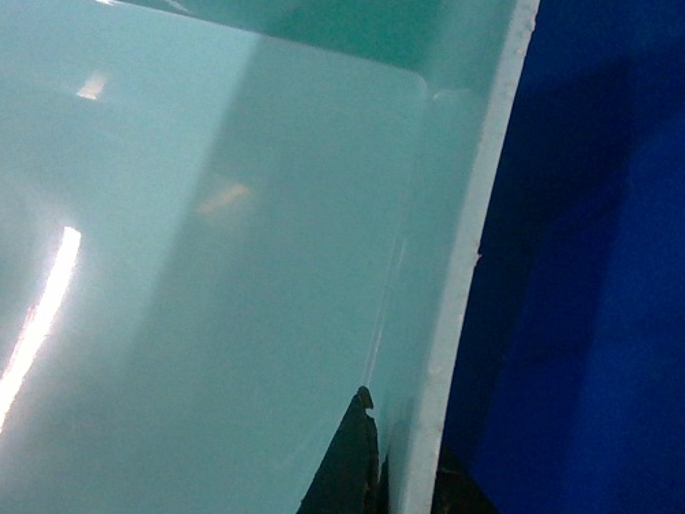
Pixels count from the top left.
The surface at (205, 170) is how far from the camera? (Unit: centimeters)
About 18.0 cm
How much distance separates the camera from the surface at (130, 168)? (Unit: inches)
About 7.0 in
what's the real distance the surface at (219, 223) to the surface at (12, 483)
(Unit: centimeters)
About 9.8 cm
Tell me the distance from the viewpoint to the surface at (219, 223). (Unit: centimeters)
About 17.6 cm
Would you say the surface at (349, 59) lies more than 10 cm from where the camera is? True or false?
True
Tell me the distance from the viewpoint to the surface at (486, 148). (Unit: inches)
About 3.2 in
